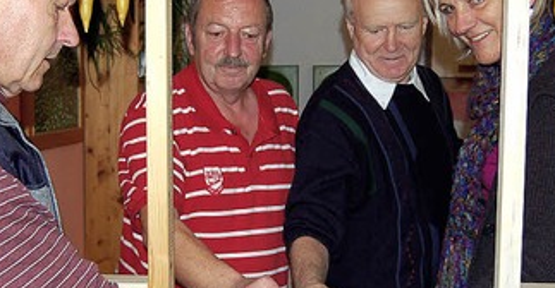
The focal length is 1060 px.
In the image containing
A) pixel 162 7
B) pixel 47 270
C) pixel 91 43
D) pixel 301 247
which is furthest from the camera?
pixel 91 43

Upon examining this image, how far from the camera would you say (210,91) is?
202 centimetres

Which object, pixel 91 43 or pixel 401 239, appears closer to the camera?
pixel 401 239

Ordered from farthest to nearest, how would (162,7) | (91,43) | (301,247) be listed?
(91,43), (301,247), (162,7)

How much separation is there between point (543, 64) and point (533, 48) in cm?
4

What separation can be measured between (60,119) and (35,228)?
2427mm

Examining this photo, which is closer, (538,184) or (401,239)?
(538,184)

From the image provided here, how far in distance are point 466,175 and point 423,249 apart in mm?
297

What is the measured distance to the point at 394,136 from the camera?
1987 millimetres

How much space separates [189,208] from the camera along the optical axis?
6.27 feet

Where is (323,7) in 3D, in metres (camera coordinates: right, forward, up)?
(0.21, 4.80, 0.61)

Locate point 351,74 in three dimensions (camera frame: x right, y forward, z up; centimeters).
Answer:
(14, 203, 13)

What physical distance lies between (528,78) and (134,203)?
2.39 ft

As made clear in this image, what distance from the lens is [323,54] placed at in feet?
15.7

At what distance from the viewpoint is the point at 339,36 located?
478 cm

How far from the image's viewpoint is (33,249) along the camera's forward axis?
1.07 metres

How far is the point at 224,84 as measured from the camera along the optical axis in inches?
78.1

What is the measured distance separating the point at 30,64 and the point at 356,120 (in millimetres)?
873

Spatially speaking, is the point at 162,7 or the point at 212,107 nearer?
the point at 162,7

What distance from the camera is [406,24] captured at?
1995mm

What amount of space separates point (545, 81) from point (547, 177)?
14cm

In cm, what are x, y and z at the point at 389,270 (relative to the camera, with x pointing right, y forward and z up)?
(21, 194, -23)

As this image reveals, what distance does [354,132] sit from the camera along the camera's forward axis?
6.44 ft
